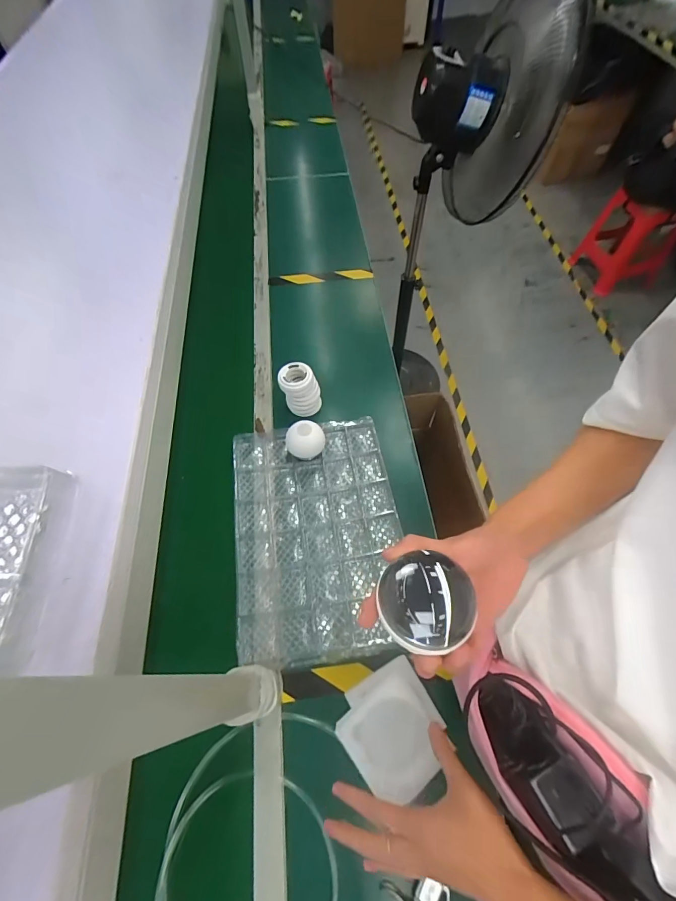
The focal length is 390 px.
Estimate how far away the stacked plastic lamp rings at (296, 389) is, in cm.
85.6
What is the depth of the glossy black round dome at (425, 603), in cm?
31.1
